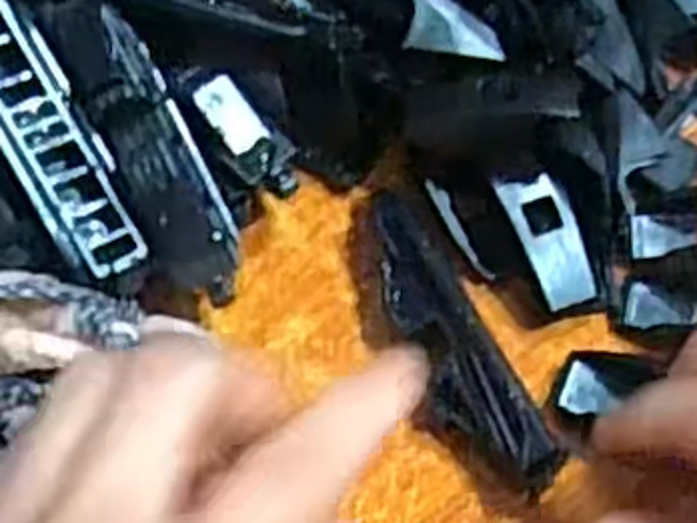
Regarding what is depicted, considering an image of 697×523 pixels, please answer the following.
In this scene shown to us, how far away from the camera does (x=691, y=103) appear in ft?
0.99

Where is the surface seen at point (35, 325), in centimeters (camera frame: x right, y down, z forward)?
(-6.6, 1.4, 27.0)

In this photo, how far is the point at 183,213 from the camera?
0.27 metres

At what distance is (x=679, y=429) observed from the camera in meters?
0.21

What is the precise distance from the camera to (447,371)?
0.886 feet

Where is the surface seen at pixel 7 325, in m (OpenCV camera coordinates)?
(-0.071, 0.014, 0.267)

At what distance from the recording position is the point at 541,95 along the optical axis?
0.27 metres

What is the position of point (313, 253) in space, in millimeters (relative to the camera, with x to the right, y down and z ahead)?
(-8, -2, 303)

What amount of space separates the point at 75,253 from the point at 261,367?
0.05 meters

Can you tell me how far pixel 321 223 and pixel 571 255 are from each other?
2.70 inches

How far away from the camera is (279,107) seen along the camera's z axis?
301 mm

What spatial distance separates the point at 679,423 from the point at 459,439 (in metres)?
0.07

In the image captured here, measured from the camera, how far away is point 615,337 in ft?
0.91

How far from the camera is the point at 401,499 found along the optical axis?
0.892ft

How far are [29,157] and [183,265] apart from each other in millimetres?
41

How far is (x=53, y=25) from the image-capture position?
28.8 centimetres
